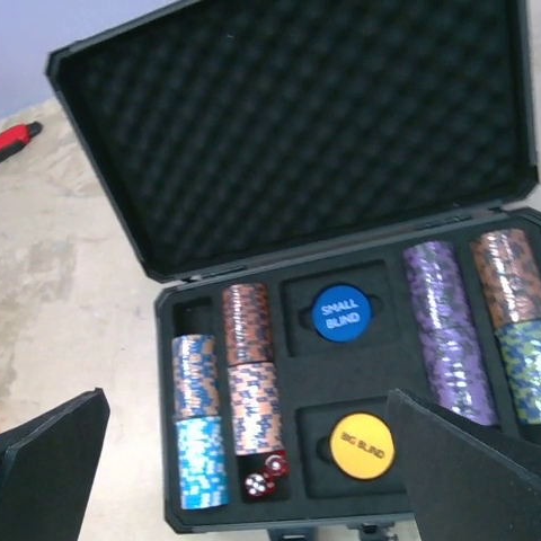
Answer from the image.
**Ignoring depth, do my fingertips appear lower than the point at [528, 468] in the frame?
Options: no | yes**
no

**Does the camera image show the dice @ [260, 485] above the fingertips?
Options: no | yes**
no

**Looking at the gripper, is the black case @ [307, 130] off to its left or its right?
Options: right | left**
right

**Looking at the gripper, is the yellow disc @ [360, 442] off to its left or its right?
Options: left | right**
right

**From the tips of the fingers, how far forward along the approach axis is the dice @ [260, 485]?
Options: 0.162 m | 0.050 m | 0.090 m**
0.090 m

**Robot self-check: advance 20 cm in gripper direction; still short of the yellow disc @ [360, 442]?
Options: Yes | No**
No

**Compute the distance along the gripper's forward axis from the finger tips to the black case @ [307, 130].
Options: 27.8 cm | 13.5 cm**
27.8 cm

